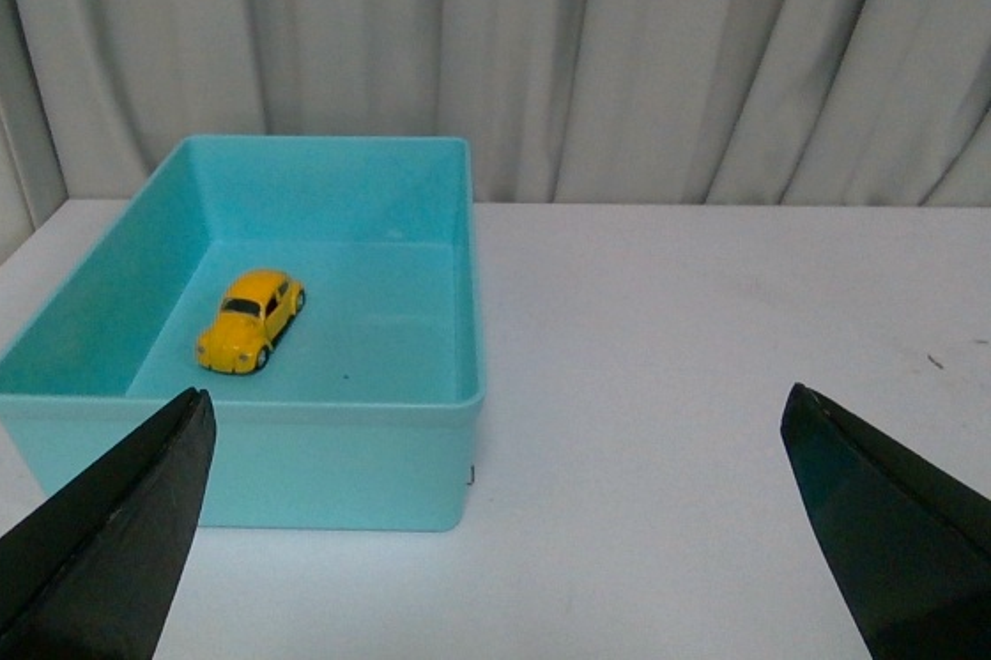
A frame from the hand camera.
Q1. from the fingertips, is the toy under 21 inches away
A. No
B. Yes
A1. B.

